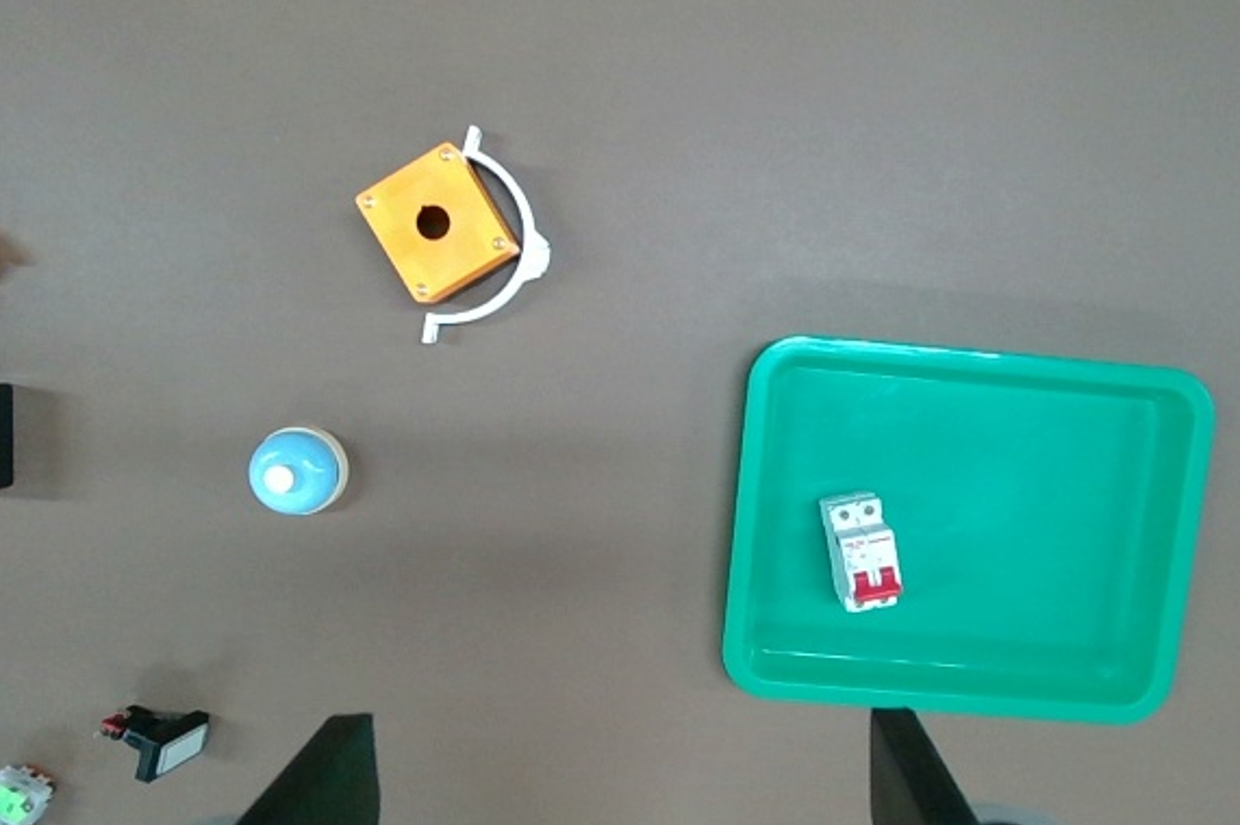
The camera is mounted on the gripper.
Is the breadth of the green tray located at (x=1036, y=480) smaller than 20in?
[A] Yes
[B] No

A

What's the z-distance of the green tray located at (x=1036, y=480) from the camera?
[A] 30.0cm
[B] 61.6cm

B

